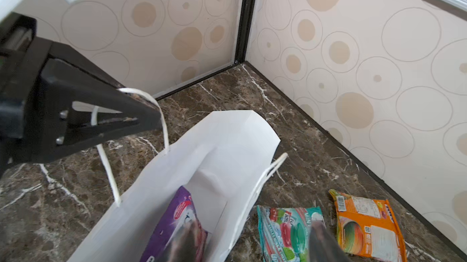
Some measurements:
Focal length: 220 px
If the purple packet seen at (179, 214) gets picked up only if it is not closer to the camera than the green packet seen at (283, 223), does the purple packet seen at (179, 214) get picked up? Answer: No
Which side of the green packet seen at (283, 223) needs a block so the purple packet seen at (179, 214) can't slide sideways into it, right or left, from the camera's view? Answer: Left
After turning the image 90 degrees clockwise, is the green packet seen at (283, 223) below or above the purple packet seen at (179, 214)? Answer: Below
